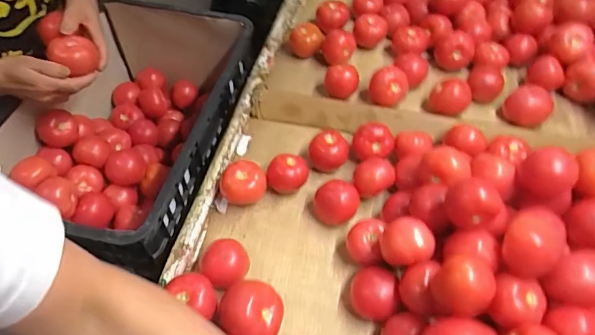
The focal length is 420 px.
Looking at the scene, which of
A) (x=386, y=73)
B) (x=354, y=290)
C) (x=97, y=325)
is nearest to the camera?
(x=97, y=325)

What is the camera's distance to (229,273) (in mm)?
541

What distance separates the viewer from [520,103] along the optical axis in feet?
2.34

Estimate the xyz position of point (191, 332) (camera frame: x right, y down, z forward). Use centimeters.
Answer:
(-9.1, 14.1, 35.5)

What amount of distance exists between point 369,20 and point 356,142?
288 mm

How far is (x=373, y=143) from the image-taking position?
667 mm

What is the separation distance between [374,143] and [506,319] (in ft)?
1.01

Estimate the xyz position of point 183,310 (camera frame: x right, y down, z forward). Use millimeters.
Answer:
(-100, 125, 365)

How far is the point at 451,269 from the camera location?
46.0cm

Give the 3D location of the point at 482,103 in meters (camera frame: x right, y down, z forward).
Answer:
(0.338, -0.118, 0.783)

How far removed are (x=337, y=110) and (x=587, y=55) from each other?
45.3 cm

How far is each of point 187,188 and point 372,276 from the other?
0.32 m

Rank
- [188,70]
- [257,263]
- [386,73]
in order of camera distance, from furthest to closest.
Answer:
1. [188,70]
2. [386,73]
3. [257,263]

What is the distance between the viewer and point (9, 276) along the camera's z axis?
9.56 inches

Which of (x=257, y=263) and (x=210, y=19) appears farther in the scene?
(x=210, y=19)

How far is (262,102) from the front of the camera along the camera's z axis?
751 millimetres

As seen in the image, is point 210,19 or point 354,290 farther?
point 210,19

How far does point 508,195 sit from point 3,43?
2.582ft

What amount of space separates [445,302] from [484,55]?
20.51 inches

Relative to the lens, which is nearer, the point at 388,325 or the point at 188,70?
the point at 388,325

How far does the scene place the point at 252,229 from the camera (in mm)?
632

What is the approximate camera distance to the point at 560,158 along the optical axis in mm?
524

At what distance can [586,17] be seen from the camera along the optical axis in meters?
0.81
